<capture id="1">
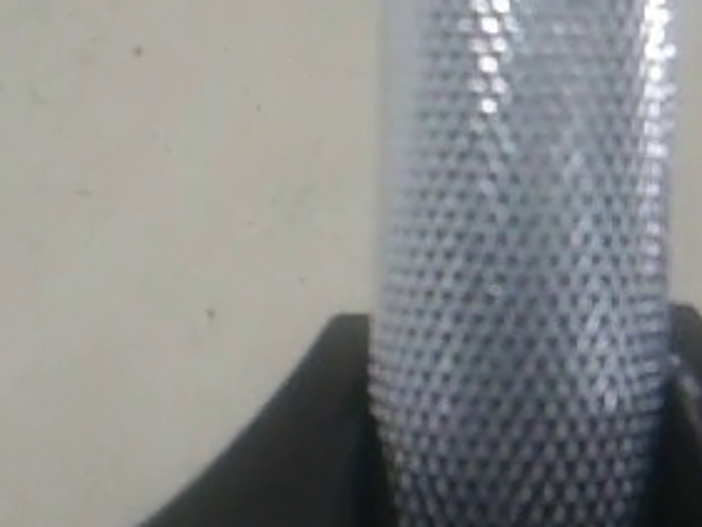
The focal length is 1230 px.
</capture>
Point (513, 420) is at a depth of 9.8 centimetres.
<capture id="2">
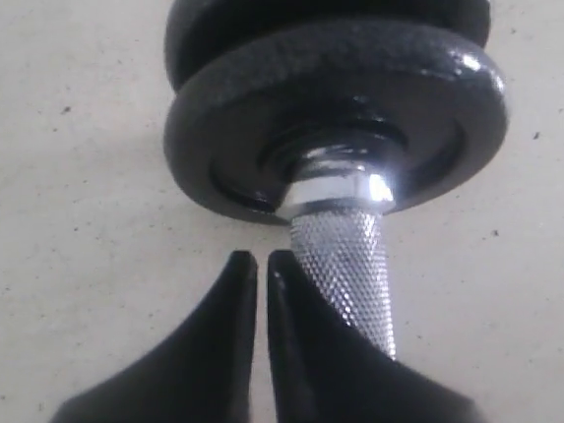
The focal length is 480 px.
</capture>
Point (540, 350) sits 18.4 centimetres from the camera.
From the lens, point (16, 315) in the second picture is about 16.1 centimetres away.
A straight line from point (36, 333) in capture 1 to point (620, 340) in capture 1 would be 18.9 centimetres long.
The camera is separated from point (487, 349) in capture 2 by 18.1 centimetres.
